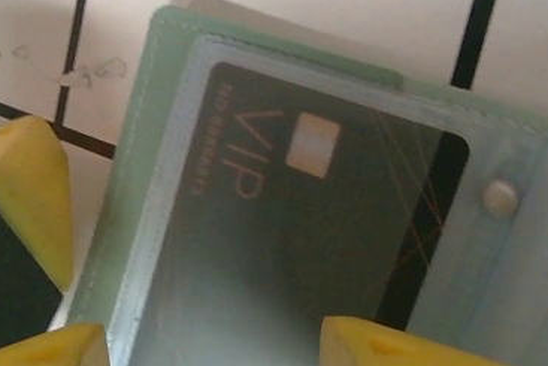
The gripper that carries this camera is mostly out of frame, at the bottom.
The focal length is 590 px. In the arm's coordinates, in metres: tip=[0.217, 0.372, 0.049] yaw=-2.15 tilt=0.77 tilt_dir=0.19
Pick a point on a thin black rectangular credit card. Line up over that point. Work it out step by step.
Thin black rectangular credit card: pixel (314, 199)
Spot straight below the gripper: (299, 311)
Error right in the picture ~ 0.004 m
Error up in the picture ~ 0.023 m
Picture right, in the arm's axes = (cos(yaw), sin(yaw)) = (cos(-2.15), sin(-2.15)) = (-0.547, -0.837)
Picture up, in the arm's axes = (-sin(yaw), cos(yaw)) = (0.837, -0.547)
Move = error right * picture right + error up * picture up = 0.004 * (-0.547, -0.837) + 0.023 * (0.837, -0.547) = (0.017, -0.016) m
Goal = tip + move = (0.217, 0.372) + (0.017, -0.016) = (0.234, 0.356) m
Distance to move = sqrt(0.017**2 + (-0.016)**2) = 0.023 m
Lined up already (within 0.02 m)? 0.023 >= 0.02, so no
